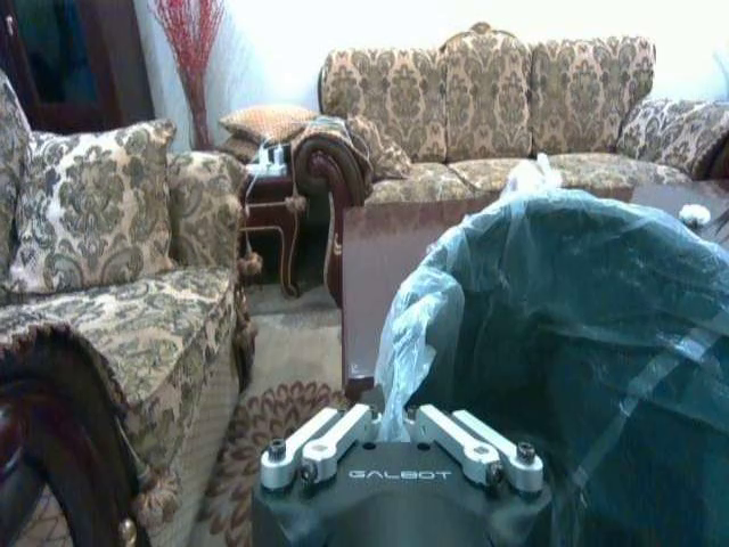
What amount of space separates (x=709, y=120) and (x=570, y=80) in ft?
2.222

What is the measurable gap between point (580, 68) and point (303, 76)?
5.544 feet

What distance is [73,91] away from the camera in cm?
200.4

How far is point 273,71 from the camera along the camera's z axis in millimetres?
2383

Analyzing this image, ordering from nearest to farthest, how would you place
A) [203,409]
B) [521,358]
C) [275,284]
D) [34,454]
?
1. [521,358]
2. [34,454]
3. [203,409]
4. [275,284]

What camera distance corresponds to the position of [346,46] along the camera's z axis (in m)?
2.151

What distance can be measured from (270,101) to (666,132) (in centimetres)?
229.7

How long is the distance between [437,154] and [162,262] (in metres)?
1.615

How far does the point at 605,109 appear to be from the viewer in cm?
219.8

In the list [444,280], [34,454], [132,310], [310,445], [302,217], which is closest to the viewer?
[310,445]

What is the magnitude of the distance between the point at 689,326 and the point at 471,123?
216.2 cm

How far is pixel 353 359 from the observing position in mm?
627

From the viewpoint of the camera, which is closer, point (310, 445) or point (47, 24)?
point (310, 445)

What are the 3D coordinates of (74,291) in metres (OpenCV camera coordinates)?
(-0.810, 0.034, 1.009)

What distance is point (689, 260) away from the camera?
0.201 metres

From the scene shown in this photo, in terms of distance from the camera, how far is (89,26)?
6.319 ft

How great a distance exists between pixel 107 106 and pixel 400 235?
1.915 m

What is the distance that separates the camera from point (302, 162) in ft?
5.490

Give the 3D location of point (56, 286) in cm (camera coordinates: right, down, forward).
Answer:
(-85.8, 2.4, 100.6)

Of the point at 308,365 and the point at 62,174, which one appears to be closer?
the point at 62,174

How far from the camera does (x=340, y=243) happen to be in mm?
1760

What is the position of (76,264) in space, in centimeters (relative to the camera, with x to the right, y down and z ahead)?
(-81.1, -2.0, 101.8)

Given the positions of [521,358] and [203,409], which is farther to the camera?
[203,409]
